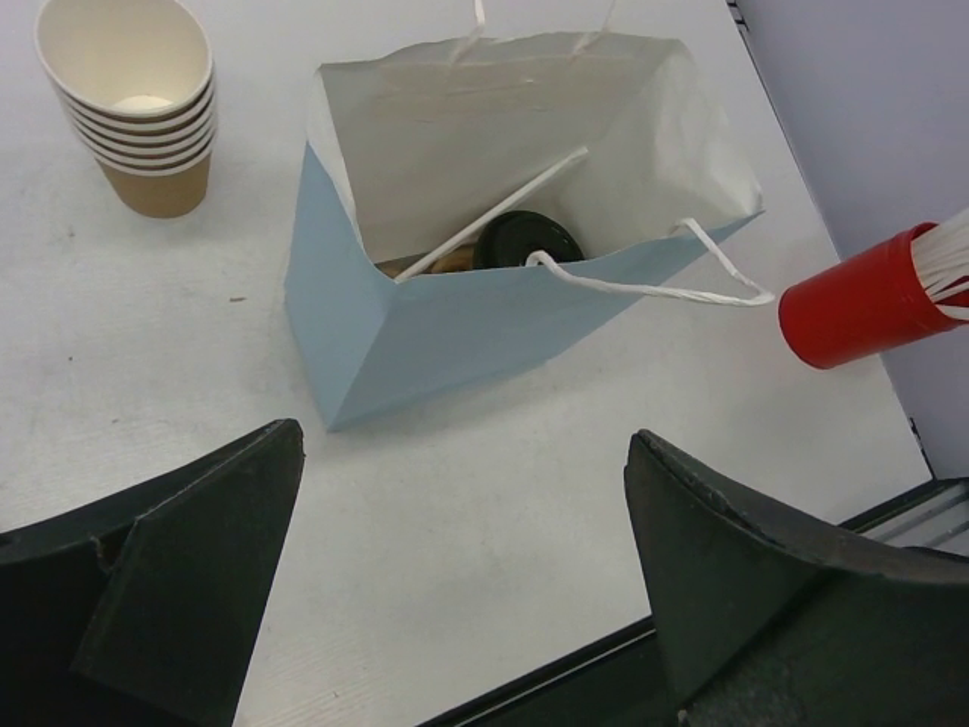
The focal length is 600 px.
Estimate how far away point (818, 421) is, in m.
0.659
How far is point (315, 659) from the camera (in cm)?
41.8
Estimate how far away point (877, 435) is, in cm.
68.9
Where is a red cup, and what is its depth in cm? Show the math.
Location: (866, 306)
Edge pixels: (782, 325), (919, 281)
Size in pixels = sqrt((919 - 782)^2 + (325 - 281)^2) = 144 px
True size: about 14.6 cm
Depth = focal length * true size / size in pixels = 600 * 14.6 / 144 = 60.8 cm
